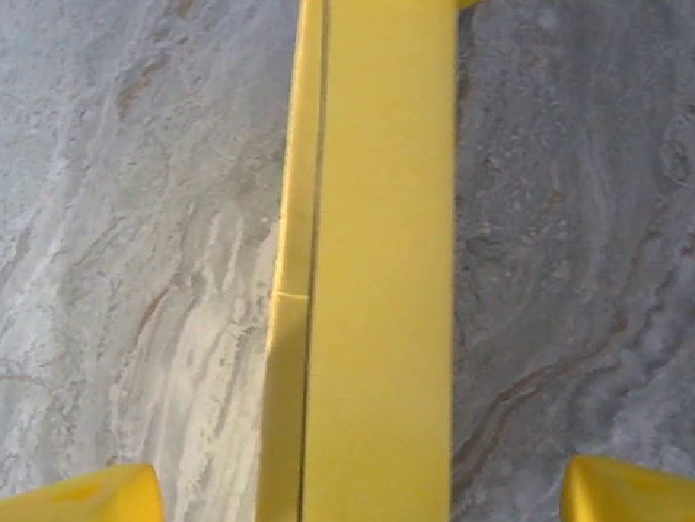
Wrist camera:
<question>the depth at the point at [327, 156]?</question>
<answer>It's 9.1 centimetres away.</answer>
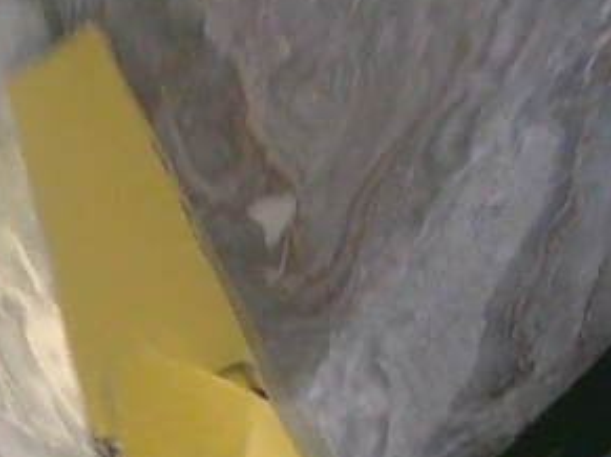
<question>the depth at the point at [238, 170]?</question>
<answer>It's 28.6 centimetres away.</answer>
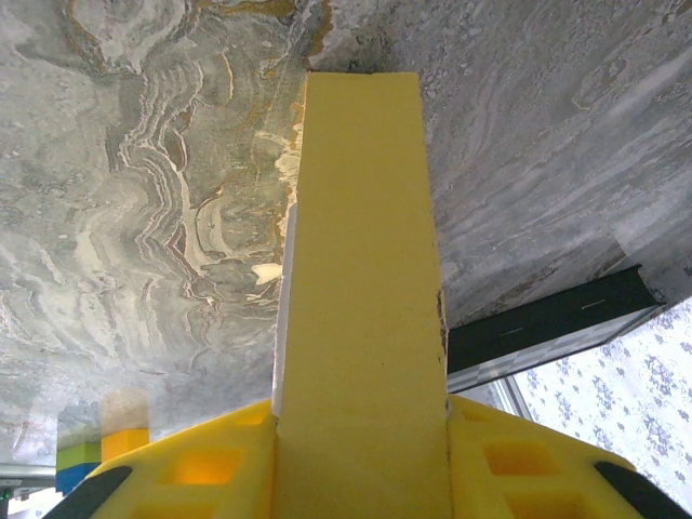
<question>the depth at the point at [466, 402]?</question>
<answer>It's 8.1 centimetres away.</answer>
